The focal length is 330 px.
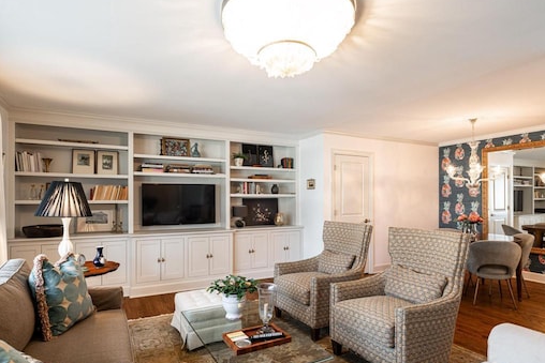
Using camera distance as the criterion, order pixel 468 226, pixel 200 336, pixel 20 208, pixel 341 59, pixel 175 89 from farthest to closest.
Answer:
1. pixel 468 226
2. pixel 20 208
3. pixel 175 89
4. pixel 341 59
5. pixel 200 336

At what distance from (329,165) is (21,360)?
4369mm

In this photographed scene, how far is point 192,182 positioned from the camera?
4.98m

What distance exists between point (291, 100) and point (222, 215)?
2328 mm

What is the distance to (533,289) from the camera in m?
4.31

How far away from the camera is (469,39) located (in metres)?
2.16

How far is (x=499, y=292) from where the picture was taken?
4.17m

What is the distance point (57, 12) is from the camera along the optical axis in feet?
6.13

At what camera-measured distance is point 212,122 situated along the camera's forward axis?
4.50m

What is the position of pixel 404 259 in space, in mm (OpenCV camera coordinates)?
(1093, 650, 2650)

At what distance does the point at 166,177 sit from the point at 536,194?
18.0ft

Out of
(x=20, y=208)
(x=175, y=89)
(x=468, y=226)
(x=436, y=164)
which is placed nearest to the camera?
(x=175, y=89)

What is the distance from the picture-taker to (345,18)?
5.66 feet

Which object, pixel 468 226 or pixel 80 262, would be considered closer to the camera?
pixel 80 262

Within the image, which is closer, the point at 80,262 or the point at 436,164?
the point at 80,262

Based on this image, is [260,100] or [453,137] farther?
[453,137]

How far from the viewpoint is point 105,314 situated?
224cm

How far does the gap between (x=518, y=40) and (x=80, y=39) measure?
9.37 feet

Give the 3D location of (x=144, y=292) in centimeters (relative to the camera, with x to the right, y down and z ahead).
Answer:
(-165, 144, 413)

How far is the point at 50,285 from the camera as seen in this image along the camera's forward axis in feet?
6.21

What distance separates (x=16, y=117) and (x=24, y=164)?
542mm

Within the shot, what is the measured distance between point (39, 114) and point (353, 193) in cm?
435

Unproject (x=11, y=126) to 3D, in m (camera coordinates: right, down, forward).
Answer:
(-2.99, -0.62, 3.77)
